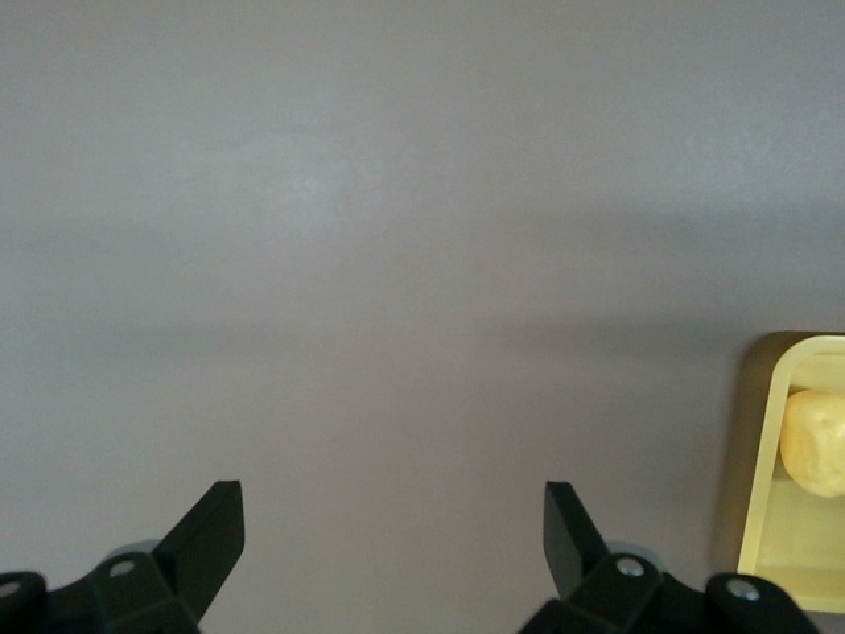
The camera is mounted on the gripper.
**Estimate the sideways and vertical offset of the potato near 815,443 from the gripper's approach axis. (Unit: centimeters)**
right by 31.8 centimeters; down by 5.4 centimeters

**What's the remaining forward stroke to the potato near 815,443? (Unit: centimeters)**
23.5 centimeters

